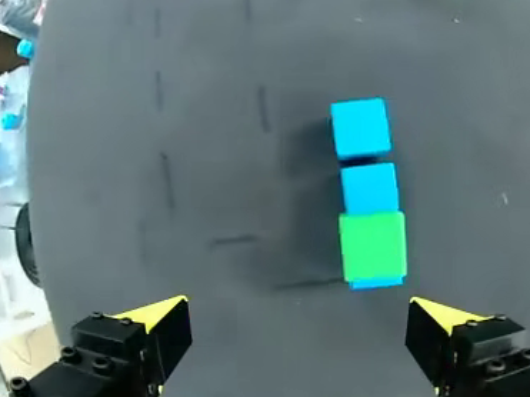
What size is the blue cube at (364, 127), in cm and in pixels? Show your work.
Physical size: about 3.1 cm
Endpoints: (333, 132), (388, 125)
Size in the image = sqrt((388 - 333)^2 + (132 - 125)^2) = 55 px
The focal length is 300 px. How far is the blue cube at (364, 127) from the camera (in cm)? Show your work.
Depth = focal length * physical size / size in the image = 300 * 3.1 / 55 = 16.9 cm
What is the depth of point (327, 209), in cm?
19.5
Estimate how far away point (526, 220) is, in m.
0.17
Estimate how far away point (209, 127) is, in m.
0.21
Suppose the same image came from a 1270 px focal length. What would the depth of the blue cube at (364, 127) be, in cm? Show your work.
Depth = focal length * physical size / size in the image = 1270 * 3.1 / 55 = 71.6 cm
